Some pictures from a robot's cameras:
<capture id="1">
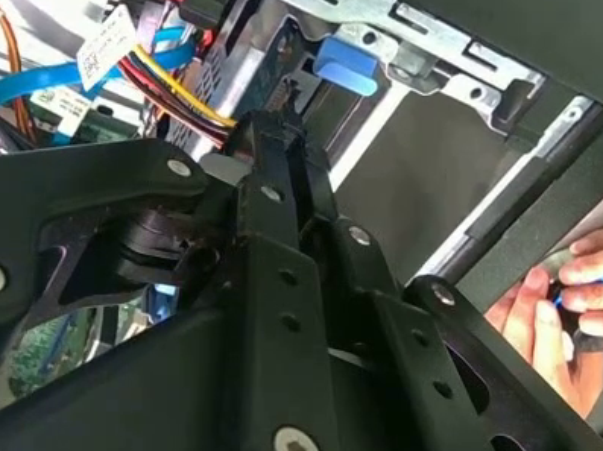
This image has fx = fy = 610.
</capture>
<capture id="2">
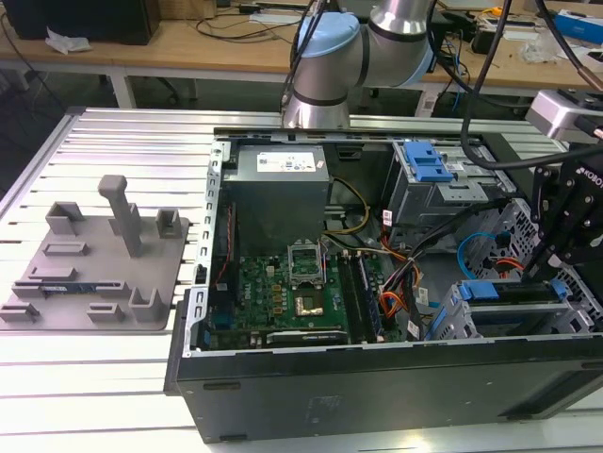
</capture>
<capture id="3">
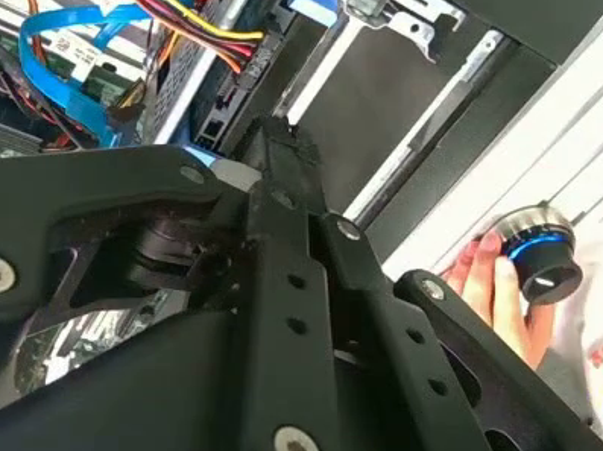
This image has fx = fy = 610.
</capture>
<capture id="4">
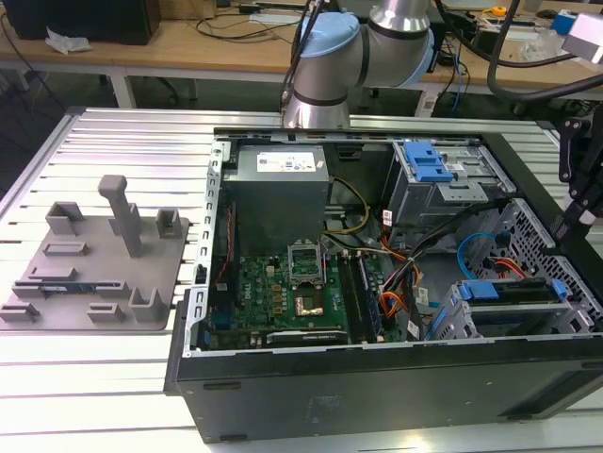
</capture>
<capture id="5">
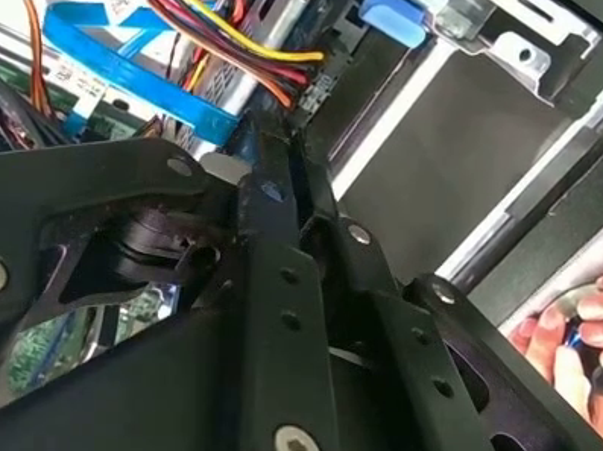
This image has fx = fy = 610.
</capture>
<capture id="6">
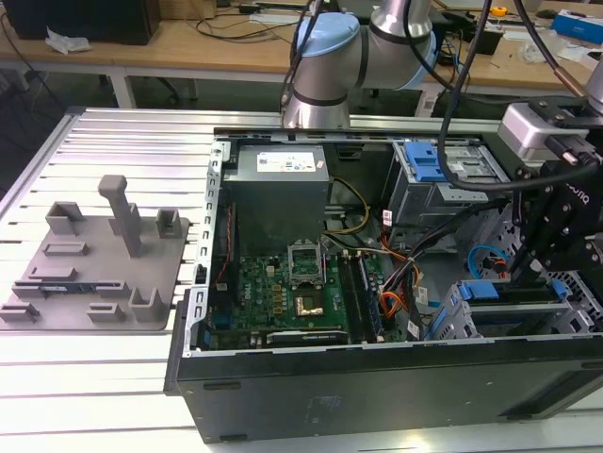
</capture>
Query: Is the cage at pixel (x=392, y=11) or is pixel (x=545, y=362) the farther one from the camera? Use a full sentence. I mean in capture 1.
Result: For the cage at pixel (x=392, y=11) versus pixel (x=545, y=362), the deeper object is pixel (x=545, y=362).
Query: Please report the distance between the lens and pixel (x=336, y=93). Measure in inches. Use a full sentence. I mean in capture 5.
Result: The camera's distance to pixel (x=336, y=93) comes out to 6.5 in.
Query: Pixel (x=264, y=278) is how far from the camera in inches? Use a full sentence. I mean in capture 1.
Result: The camera is separated from pixel (x=264, y=278) by 3.5 in.
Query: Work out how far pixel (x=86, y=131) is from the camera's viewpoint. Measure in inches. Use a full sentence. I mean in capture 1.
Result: Pixel (x=86, y=131) lies at roughly 12.2 in from the camera.
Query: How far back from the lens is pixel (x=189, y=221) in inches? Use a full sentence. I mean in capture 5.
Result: Measured from the camera, pixel (x=189, y=221) is 4.3 in away.
